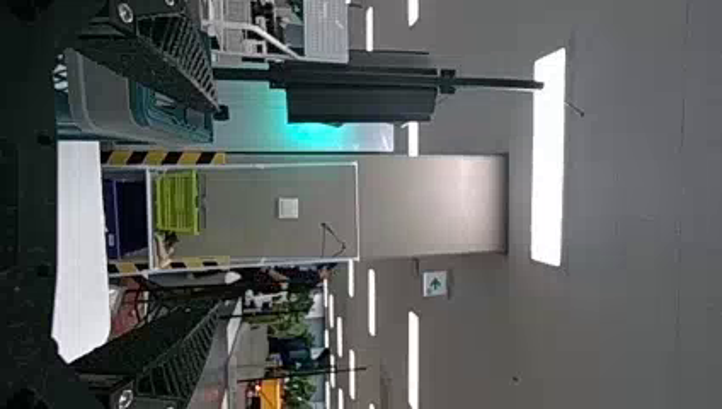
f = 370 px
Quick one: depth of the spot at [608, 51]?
6.0 feet
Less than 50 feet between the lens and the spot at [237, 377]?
Yes
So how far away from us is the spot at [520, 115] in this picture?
8.3 feet
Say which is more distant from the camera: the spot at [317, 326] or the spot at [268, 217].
The spot at [317, 326]
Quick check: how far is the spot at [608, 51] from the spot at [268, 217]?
6.8 feet
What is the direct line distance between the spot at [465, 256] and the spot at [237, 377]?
17.6 feet
